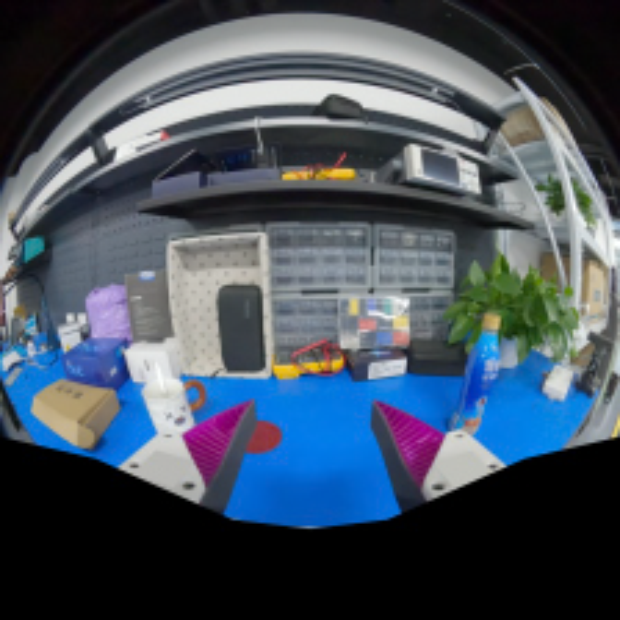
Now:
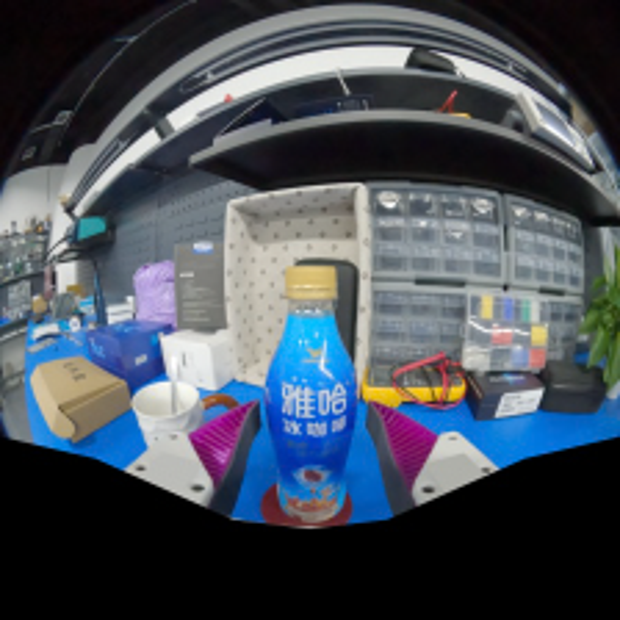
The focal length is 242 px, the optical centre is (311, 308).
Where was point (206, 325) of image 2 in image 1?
[155, 335]
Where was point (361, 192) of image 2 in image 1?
[262, 239]
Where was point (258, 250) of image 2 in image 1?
[189, 276]
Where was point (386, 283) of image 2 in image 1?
[280, 295]
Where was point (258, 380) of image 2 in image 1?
[200, 372]
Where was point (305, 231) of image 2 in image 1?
[223, 261]
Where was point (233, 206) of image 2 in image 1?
[172, 246]
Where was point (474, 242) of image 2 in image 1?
[346, 261]
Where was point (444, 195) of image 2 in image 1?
[324, 229]
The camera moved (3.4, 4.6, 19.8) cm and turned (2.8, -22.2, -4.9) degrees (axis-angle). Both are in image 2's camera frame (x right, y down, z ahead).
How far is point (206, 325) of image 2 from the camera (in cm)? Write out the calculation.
Match in image 1: (155, 335)
Lens distortion: too large to triangulate
Estimated depth ≈ 49.9 cm
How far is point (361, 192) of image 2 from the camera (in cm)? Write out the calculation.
Match in image 1: (262, 239)
Lens distortion: too large to triangulate
Estimated depth ≈ 32.6 cm
